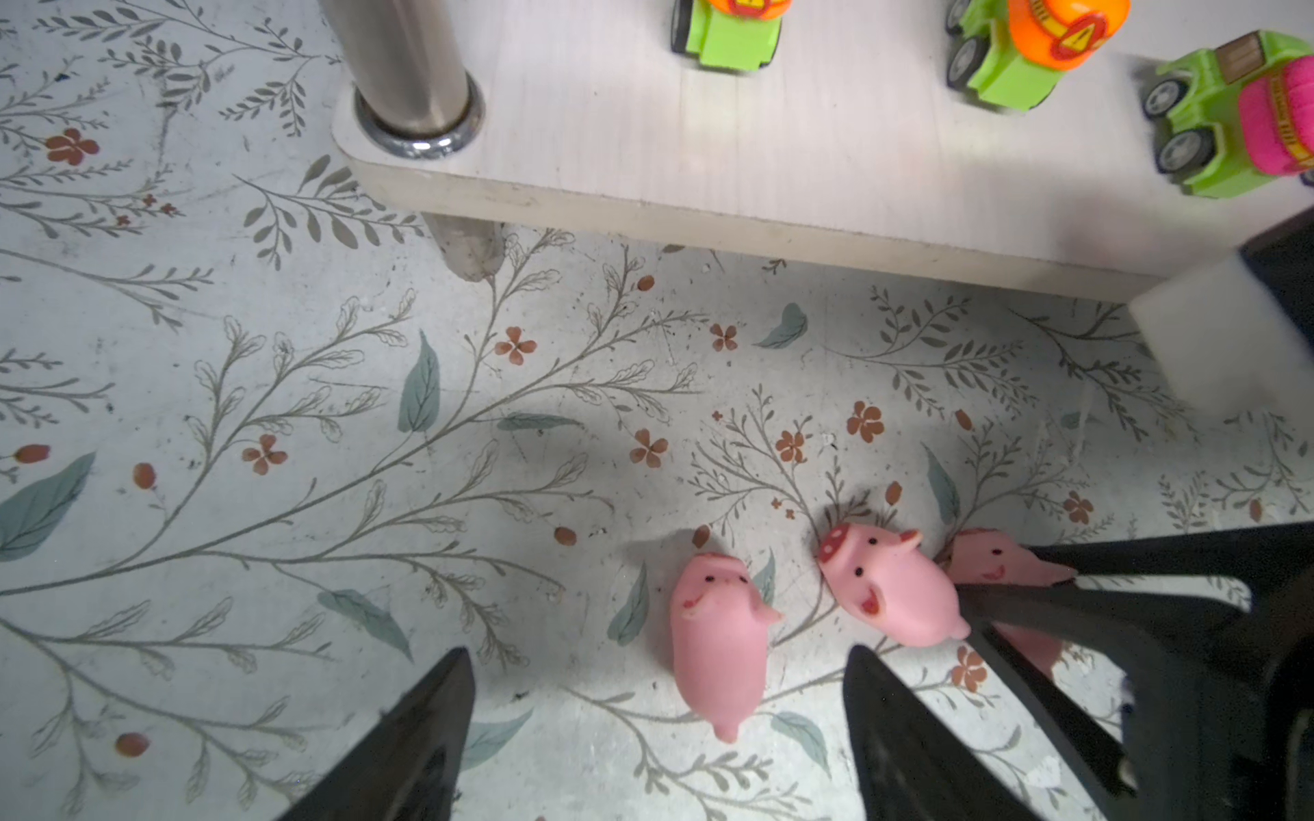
Q1. How wide is the side-lying pig at (714, 640) where the fingers would close on it, in millimetres? Just the number.
A1. 30

